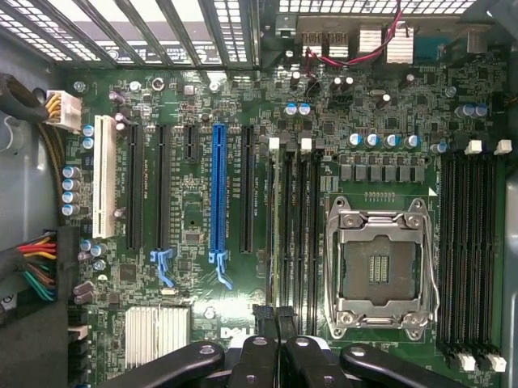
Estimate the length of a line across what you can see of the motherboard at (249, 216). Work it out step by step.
Real span ≈ 31.9 cm
Edge pixels: (69, 216), (503, 217)
Span in the image = sqrt((503 - 69)^2 + (217 - 216)^2) = 434 px
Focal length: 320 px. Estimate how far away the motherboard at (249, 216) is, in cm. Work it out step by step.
Depth = focal length * real span / span in the image = 320 * 31.9 / 434 = 23.5 cm
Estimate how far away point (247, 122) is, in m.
0.234
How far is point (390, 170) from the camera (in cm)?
22.6
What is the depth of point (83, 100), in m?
0.236
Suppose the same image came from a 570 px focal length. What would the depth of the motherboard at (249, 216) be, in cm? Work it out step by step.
Depth = focal length * real span / span in the image = 570 * 31.9 / 434 = 41.9 cm
